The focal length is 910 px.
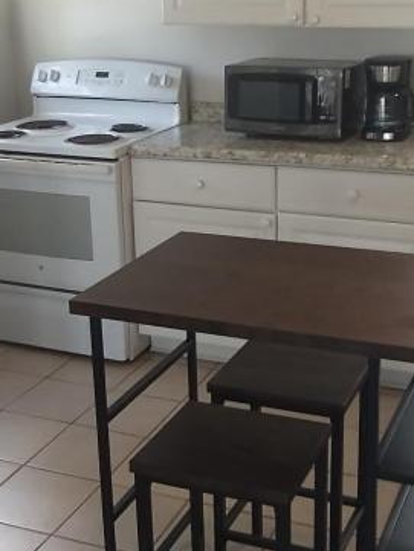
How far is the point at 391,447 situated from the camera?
189 cm

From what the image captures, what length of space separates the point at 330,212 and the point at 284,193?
7.3 inches

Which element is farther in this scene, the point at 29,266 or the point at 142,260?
the point at 29,266

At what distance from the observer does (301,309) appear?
6.12 feet

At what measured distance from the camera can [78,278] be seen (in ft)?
11.8

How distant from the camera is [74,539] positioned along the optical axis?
261 centimetres

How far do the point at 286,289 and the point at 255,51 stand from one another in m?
2.01

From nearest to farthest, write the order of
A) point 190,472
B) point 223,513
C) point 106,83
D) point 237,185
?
point 190,472 → point 223,513 → point 237,185 → point 106,83

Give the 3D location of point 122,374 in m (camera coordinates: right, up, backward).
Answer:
(-0.33, -0.38, -3.58)

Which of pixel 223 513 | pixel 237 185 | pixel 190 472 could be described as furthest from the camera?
pixel 237 185

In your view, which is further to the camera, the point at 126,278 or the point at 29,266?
the point at 29,266

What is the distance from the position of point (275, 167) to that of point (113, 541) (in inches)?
62.7

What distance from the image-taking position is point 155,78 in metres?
3.85

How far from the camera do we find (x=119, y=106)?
395cm

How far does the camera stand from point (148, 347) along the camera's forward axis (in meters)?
3.79

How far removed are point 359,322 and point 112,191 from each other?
182 centimetres

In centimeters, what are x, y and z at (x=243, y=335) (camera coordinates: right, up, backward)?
(7, -12, -178)

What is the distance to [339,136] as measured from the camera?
10.9 feet

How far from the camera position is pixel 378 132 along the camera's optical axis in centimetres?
337

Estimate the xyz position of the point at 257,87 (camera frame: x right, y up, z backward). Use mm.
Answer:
(192, 716, -3403)

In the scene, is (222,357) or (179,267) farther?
(222,357)

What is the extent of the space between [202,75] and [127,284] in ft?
6.77

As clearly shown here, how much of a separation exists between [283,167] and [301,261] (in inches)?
46.1
